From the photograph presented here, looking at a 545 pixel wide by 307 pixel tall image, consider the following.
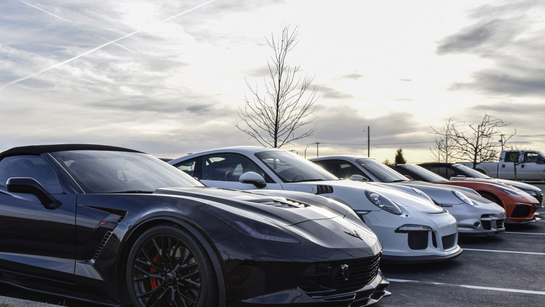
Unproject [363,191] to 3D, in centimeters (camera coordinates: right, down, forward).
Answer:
(101, 43, 564)

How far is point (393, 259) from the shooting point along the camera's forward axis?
17.1 ft

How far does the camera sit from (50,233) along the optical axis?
11.8 ft

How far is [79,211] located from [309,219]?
1680 mm

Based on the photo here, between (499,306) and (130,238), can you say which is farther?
(499,306)

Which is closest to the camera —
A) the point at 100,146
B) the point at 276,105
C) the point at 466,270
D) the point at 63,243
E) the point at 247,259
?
the point at 247,259

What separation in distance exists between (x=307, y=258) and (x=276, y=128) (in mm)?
11629

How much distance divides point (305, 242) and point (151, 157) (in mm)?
2239

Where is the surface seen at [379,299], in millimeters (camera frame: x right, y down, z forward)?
(758, 1038, 3551)

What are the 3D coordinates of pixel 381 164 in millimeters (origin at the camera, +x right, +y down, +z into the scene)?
(1834, 201, 8564)

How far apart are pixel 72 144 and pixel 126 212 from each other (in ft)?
4.20

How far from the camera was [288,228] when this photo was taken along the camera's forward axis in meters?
3.19

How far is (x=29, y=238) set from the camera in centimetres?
372

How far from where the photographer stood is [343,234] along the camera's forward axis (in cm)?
345

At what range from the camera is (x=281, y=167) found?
20.3ft

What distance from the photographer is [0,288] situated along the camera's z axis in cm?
441

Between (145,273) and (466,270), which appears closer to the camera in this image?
(145,273)

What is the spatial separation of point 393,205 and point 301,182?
1060 millimetres

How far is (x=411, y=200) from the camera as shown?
5.82m

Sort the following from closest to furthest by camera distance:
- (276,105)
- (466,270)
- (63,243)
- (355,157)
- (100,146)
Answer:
(63,243), (100,146), (466,270), (355,157), (276,105)

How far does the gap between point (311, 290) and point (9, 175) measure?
2.93 m

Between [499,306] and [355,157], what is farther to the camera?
[355,157]

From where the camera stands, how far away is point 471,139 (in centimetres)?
2456
